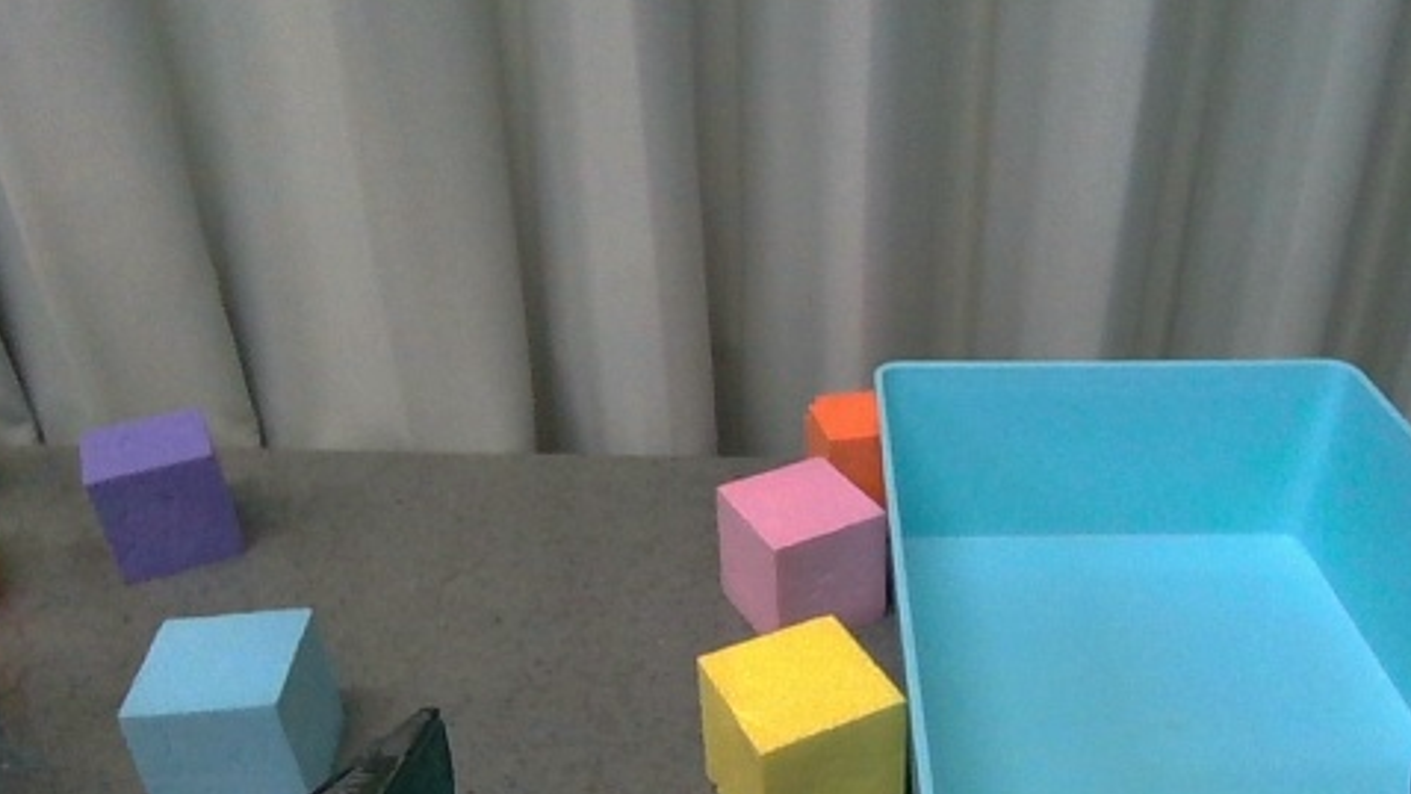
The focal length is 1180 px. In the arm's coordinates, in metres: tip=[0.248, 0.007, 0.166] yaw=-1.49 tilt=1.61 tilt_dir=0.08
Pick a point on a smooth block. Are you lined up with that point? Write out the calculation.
Smooth block: pixel (228, 715)
Where the gripper would land if lowered vertically: below the image
Gap right in the image ≈ -0.231 m
Gap up in the image ≈ 0.261 m
Image right, in the arm's axes = (cos(yaw), sin(yaw)) = (cos(-1.49), sin(-1.49)) = (0.081, -0.997)
Image up, in the arm's axes = (-sin(yaw), cos(yaw)) = (0.997, 0.081)
Move = gap right * image right + gap up * image up = -0.231 * (0.081, -0.997) + 0.261 * (0.997, 0.081) = (0.242, 0.251) m
Goal = tip + move = (0.248, 0.007) + (0.242, 0.251) = (0.490, 0.258) m
Distance to move = sqrt(0.242^2 + 0.251^2) = 0.349 m
Lined up (within 0.02 m)? 0.349 >= 0.02, so no
